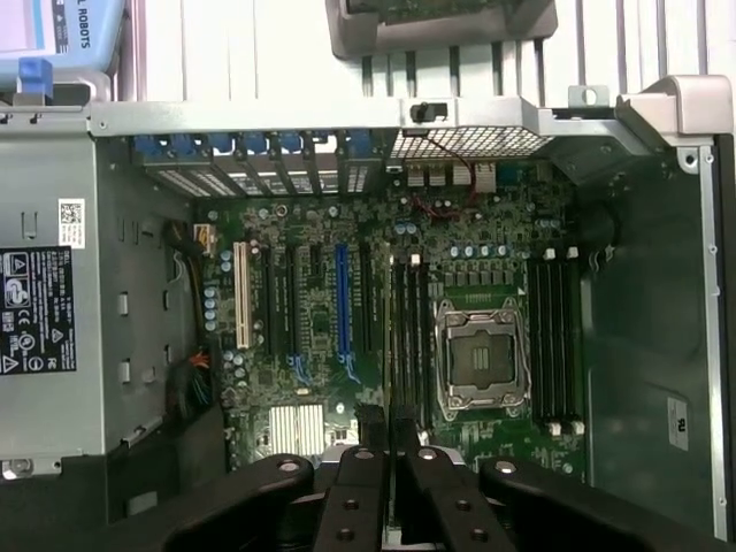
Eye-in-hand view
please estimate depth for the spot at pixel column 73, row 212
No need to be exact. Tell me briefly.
231 mm, roughly.
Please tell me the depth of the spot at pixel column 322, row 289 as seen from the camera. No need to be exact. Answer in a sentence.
The camera is 386 mm from the spot at pixel column 322, row 289.
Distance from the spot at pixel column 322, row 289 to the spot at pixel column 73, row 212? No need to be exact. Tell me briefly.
Close to 197 mm.
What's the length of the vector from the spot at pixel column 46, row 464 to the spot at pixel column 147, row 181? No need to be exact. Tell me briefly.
Looks like 173 mm.
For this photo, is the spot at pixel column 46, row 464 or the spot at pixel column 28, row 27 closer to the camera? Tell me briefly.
That would be the spot at pixel column 46, row 464.
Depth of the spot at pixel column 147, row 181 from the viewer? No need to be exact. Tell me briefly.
294 mm from the camera.
